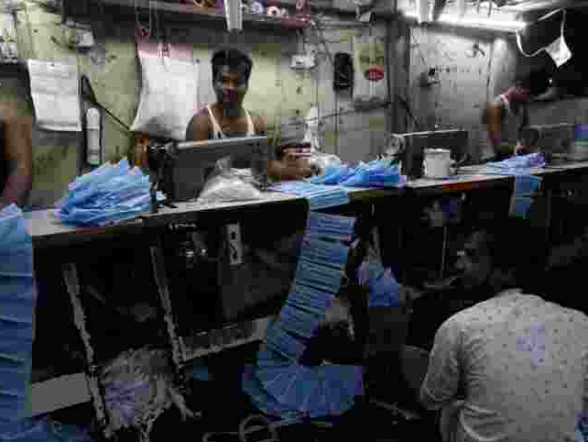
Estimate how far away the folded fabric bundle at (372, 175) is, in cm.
249.2
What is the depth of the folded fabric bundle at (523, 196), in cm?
298.5
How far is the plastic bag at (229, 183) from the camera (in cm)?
227.3
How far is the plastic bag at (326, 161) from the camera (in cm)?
302.7
